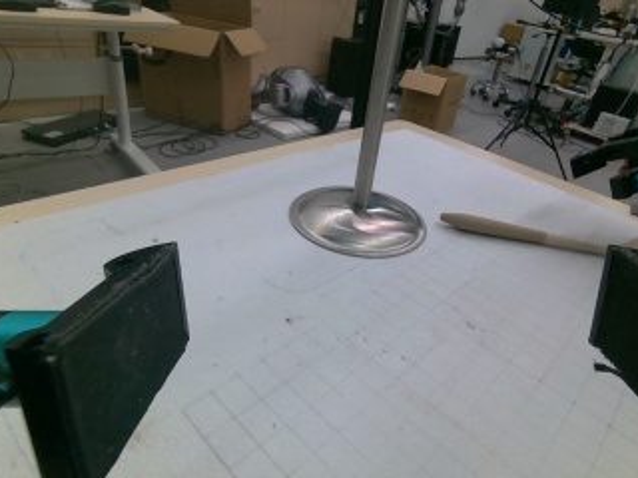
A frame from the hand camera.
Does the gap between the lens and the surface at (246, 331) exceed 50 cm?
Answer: no
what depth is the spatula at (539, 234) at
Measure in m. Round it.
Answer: 0.47 m
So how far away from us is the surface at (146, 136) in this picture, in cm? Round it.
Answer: 226 cm
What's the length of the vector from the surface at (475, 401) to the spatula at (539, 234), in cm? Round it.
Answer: 26 cm
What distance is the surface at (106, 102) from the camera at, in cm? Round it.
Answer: 225 cm
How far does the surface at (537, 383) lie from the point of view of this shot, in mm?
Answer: 300 mm
